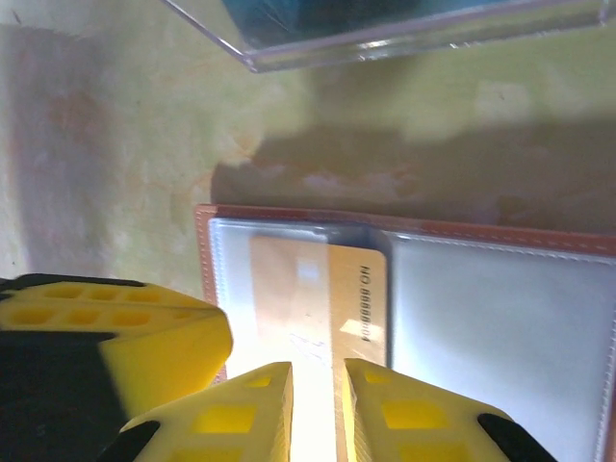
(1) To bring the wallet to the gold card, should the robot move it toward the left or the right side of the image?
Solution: left
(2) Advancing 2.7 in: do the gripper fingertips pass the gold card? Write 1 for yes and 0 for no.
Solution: 1
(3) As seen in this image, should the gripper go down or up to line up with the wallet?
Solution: up
